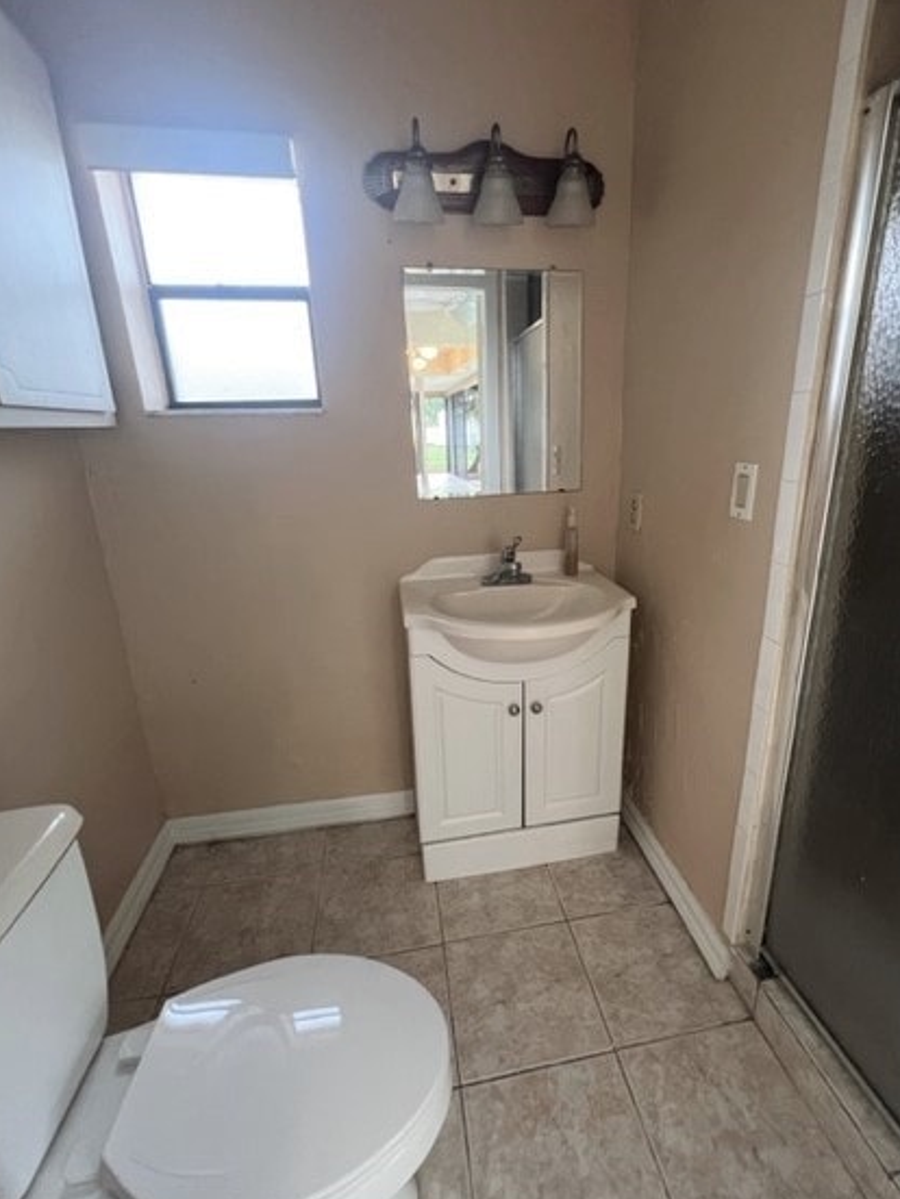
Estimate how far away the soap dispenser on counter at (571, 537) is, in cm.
181.1
